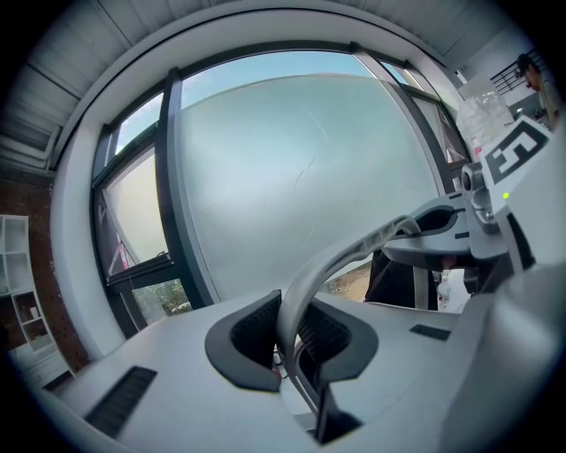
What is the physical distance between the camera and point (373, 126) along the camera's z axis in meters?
0.62

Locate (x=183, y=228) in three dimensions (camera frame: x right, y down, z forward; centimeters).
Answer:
(-43.5, 1.6, 50.0)

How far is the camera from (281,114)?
23.58 inches

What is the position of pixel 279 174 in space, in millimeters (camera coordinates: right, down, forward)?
(-18, -234, 595)

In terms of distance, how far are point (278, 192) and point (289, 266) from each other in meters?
0.34

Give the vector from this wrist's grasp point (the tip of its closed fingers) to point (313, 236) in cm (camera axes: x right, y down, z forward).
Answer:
(12.7, -0.1, 48.6)

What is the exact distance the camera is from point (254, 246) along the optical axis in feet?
1.93

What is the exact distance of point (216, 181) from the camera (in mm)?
585

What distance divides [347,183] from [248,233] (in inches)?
20.88

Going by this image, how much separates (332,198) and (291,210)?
206 millimetres

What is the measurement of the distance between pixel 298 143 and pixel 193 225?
653mm

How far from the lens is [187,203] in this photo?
1.864 feet

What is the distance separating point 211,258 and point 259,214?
0.31 metres

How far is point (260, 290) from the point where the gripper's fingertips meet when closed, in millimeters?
553

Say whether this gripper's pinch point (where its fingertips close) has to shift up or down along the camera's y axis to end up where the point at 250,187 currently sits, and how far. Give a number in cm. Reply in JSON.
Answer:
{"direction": "up", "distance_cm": 22.8}

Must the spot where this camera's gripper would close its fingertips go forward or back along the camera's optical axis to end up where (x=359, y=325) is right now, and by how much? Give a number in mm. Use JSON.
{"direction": "back", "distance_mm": 59}

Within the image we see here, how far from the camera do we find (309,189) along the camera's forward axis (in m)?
0.60

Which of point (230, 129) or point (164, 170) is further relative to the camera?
point (230, 129)

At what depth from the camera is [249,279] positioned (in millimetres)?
585

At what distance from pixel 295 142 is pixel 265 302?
0.70 m

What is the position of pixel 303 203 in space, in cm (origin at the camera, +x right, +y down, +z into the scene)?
(9.1, -10.0, 59.7)

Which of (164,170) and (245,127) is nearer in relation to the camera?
(164,170)

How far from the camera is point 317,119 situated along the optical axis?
0.60 meters

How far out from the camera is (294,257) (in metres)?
0.59
